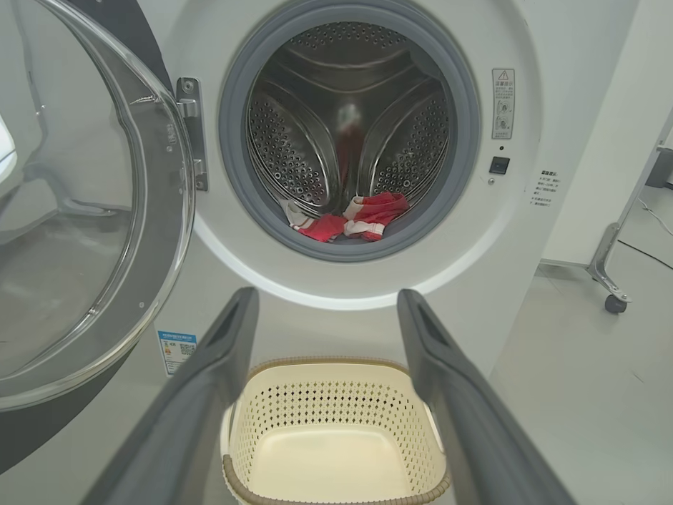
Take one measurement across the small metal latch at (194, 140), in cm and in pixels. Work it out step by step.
Real span ≈ 13.8 cm
Opposite edges: (185, 77), (202, 190)
Span in the image = sqrt((202 - 185)^2 + (190 - 77)^2) = 114 px
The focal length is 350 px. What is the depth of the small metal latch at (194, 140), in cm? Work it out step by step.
Distance from the camera = focal length * real span / span in the image = 350 * 13.8 / 114 = 42.4 cm
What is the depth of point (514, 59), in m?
0.372
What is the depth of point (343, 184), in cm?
77.7
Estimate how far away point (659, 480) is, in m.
0.562
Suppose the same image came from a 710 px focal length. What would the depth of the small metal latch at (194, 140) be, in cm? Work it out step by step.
Distance from the camera = focal length * real span / span in the image = 710 * 13.8 / 114 = 85.9 cm
